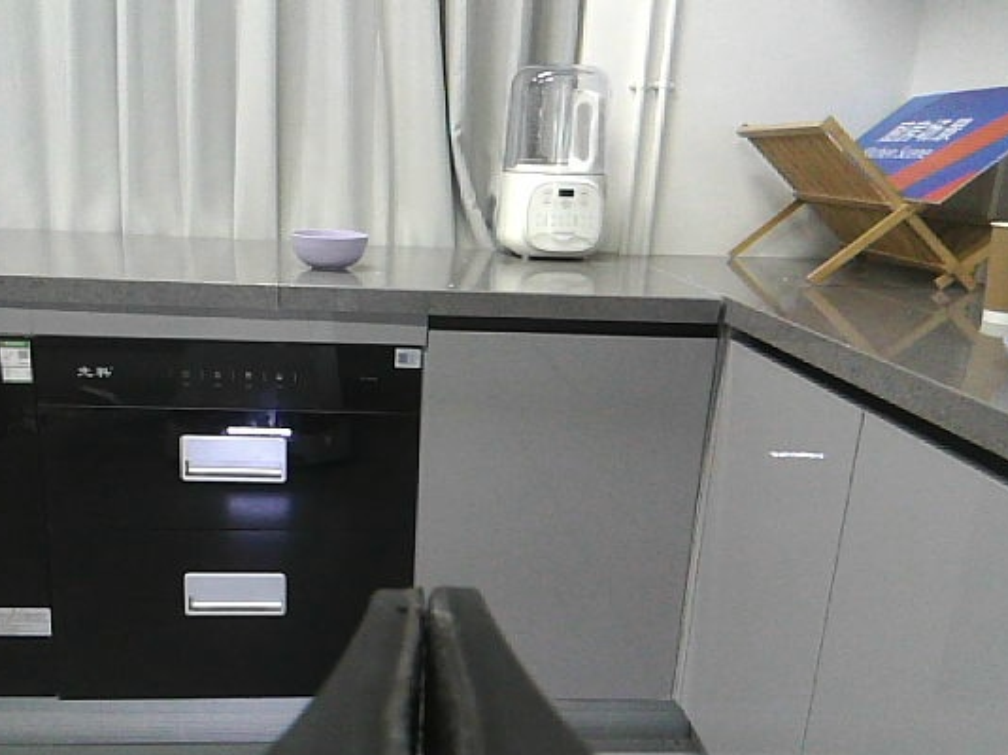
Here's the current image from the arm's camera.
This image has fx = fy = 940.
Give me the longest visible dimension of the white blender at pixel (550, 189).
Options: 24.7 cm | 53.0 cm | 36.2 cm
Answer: 36.2 cm
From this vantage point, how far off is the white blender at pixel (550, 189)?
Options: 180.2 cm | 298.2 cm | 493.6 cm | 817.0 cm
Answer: 180.2 cm
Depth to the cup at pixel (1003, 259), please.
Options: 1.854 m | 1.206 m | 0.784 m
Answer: 1.206 m
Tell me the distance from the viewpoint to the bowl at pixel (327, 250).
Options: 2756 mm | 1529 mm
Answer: 1529 mm
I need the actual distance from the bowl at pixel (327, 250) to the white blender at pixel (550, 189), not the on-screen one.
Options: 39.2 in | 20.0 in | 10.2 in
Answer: 20.0 in
